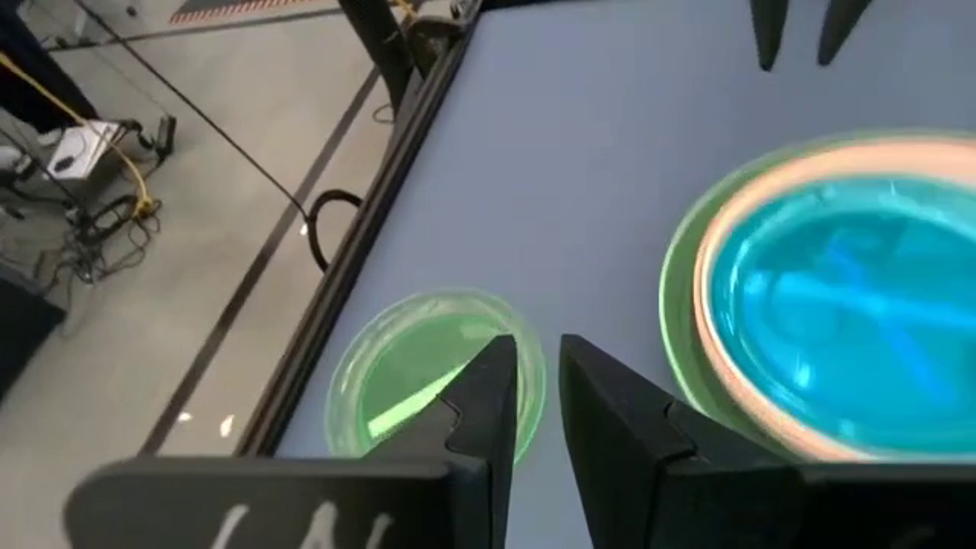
Input: What's the horizontal offset of the lime plate at [412, 374] from the tool tip in this view (centimeters)? Format: JSON Use signs: + is right.
Output: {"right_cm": -7.0}
Input: Measured only along the gripper's pointing direction, how far away from the fingertips is the lime plate at [412, 374] (centimeters)? Format: JSON
Output: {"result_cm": 22.3}
Input: Looking through the gripper camera, what's the vertical distance between the gripper's aim line and the lime plate at [412, 374] (centimeters)? Format: JSON Use signs: + is up.
Output: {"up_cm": -13.5}
